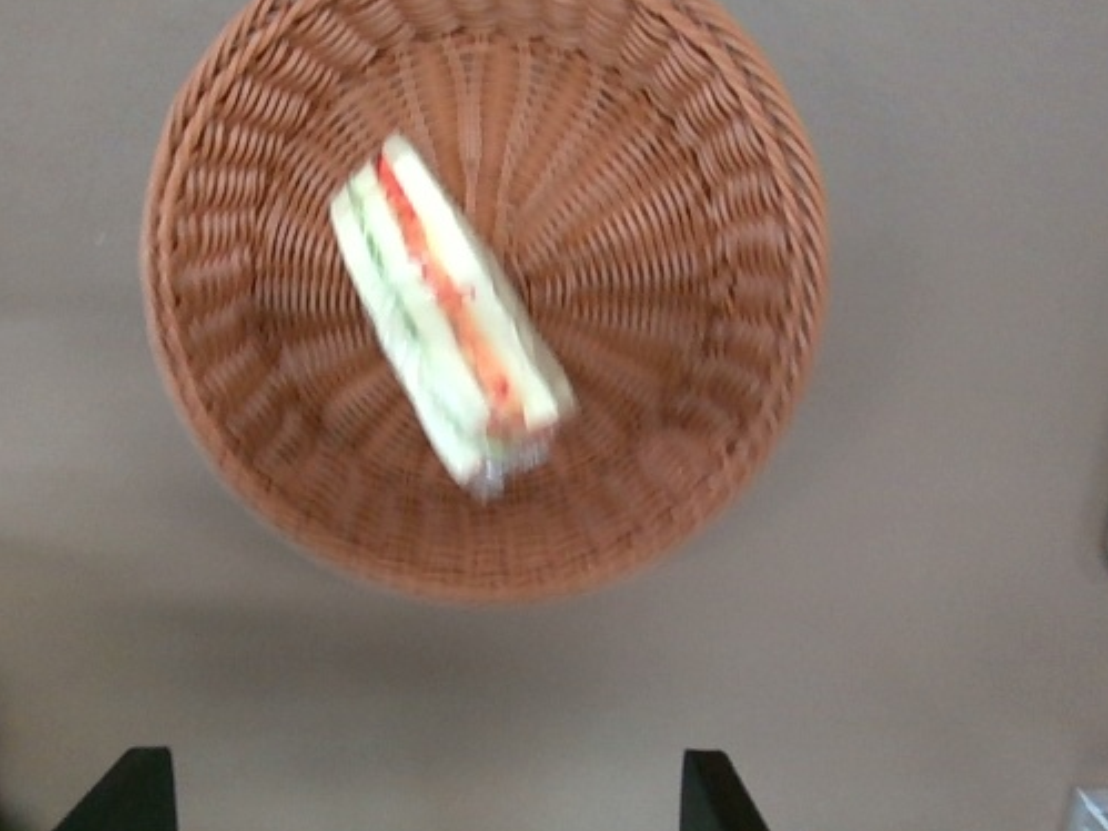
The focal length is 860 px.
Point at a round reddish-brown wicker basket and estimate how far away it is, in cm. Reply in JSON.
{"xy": [716, 418], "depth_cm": 41.1}
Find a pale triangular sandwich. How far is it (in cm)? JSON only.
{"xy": [449, 316], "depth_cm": 33.6}
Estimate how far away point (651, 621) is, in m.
0.49
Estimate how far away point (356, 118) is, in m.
0.39
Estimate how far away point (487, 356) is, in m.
0.33
